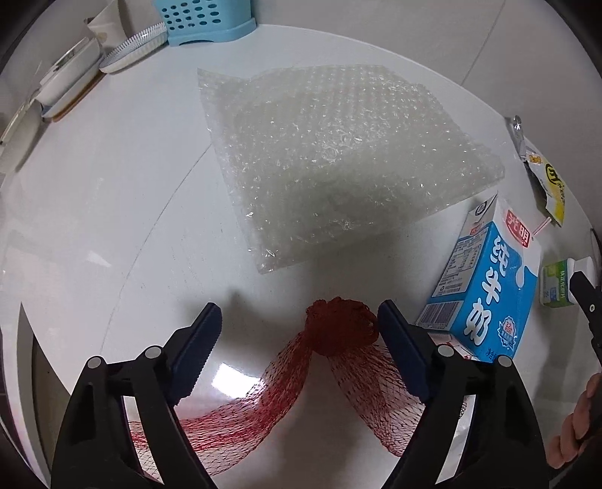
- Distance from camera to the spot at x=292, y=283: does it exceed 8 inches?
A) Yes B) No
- B
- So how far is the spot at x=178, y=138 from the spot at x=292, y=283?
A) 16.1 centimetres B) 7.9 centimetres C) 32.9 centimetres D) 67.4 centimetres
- A
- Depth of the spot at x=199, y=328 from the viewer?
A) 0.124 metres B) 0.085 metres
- B
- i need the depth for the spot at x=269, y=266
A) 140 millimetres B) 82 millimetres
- A
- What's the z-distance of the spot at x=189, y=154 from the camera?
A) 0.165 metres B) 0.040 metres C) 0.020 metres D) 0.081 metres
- A
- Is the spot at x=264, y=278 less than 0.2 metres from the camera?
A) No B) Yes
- B
